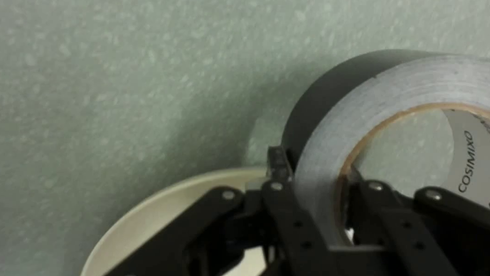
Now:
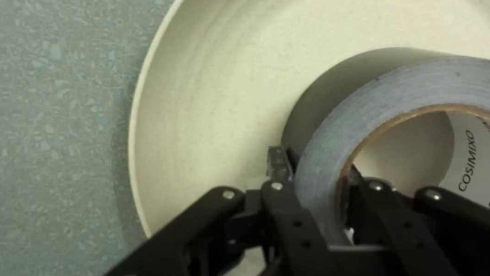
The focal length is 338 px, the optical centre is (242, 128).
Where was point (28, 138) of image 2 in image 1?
[9, 227]
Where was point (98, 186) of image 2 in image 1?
[50, 263]
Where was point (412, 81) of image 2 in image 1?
moved
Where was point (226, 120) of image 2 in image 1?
hidden
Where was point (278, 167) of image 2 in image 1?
on the gripper
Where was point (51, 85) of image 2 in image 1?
[37, 201]
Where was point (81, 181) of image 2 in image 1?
[39, 258]
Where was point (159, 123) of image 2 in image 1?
[105, 254]
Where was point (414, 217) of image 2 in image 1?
on the gripper
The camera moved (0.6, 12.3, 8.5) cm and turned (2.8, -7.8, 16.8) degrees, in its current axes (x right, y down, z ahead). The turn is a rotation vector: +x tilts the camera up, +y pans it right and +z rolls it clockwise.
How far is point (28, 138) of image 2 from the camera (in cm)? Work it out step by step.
Match in image 1: (9, 227)
Lens distortion: small
Corrected for the turn = (9, 227) rotated by (-2.8, 7.8, -16.8) degrees = (105, 291)
Disparity in y = 291 − 138 = 153 px
Pixels from centre = 291 − 128 = 163 px
Depth = (focal length × move down − pixels from centre × move ahead) ÷ disparity = (338 × 12.3 − 163 × 8.5) ÷ 153 = (4157.4 − 1385.5) ÷ 153 = 2771.9 ÷ 153 = 18.1 cm
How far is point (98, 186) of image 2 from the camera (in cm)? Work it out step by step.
Match in image 1: (50, 263)
Lens distortion: small
Corrected for the turn = (50, 263) rotated by (-2.8, 7.8, -16.8) degrees = (149, 316)
Disparity in y = 316 − 186 = 130 px
Pixels from centre = 316 − 128 = 188 px
Depth = (focal length × move down − pixels from centre × move ahead) ÷ disparity = (338 × 12.3 − 188 × 8.5) ÷ 130 = (4157.4 − 1598) ÷ 130 = 2559.4 ÷ 130 = 19.7 cm
